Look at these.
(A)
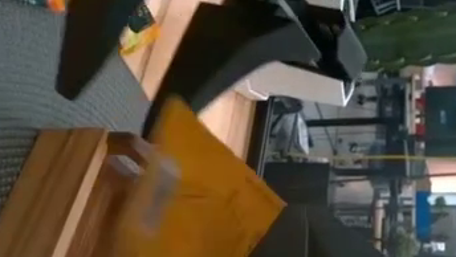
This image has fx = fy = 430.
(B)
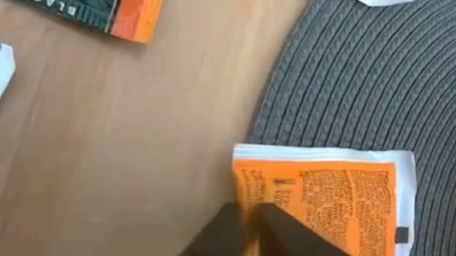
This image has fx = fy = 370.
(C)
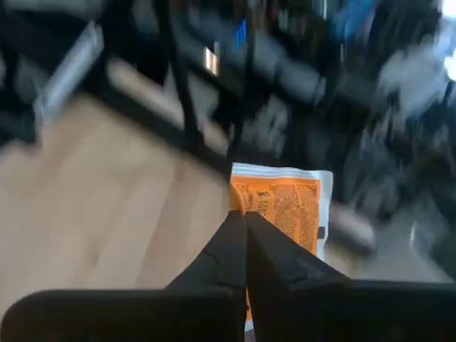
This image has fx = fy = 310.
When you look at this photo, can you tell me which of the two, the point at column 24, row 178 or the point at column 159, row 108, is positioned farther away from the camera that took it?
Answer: point at column 159, row 108
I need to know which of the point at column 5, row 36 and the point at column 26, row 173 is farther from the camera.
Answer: point at column 5, row 36
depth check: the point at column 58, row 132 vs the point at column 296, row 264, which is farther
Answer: point at column 58, row 132
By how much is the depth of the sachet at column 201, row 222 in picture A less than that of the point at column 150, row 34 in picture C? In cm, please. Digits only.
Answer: 34
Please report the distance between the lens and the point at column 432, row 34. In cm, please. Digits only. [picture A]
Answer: 46
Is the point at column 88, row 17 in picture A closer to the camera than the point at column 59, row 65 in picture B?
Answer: nope
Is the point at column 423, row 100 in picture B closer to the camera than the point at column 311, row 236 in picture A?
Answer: nope
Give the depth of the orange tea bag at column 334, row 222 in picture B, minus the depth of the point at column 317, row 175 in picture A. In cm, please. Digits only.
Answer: -239
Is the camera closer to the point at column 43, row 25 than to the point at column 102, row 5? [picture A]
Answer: nope
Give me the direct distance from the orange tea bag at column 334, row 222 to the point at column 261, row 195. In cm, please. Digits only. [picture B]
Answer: 3
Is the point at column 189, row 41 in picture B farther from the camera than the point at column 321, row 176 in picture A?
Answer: nope
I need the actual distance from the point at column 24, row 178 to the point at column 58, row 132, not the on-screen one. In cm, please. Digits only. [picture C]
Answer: 10
